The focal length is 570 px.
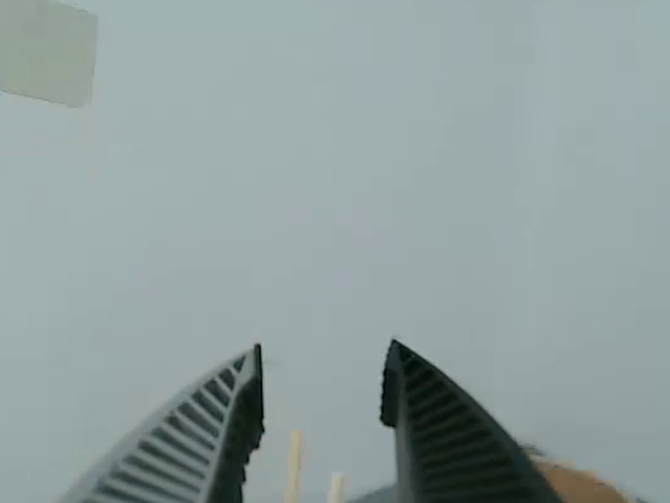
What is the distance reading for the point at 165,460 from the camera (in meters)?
0.090

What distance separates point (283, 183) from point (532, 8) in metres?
0.391

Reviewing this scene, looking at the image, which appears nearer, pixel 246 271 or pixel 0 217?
pixel 0 217

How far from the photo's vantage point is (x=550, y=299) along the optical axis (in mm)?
653

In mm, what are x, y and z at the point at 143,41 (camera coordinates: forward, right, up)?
(375, -125, 138)

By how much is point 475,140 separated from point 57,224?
0.430 meters

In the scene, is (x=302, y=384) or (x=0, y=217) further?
(x=302, y=384)

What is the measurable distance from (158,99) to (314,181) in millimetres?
147

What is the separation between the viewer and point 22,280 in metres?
0.342

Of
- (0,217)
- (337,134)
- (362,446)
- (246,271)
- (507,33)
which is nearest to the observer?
(0,217)

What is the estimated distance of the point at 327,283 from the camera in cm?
50.6

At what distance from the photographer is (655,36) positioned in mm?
558

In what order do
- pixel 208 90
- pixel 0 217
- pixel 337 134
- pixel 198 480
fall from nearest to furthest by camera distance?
pixel 198 480, pixel 0 217, pixel 208 90, pixel 337 134

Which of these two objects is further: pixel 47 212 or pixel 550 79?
pixel 550 79

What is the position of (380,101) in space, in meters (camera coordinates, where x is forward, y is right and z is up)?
(0.523, 0.041, 0.135)

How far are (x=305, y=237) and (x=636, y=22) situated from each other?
386 mm

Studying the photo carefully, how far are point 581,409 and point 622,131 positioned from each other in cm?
29.5

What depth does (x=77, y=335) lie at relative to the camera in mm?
368

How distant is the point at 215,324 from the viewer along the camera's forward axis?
1.429ft

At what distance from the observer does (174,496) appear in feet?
0.273

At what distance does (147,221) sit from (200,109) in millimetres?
88

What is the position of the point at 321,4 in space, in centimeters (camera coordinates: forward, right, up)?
(46.6, -1.1, 19.8)

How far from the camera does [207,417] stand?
0.331ft
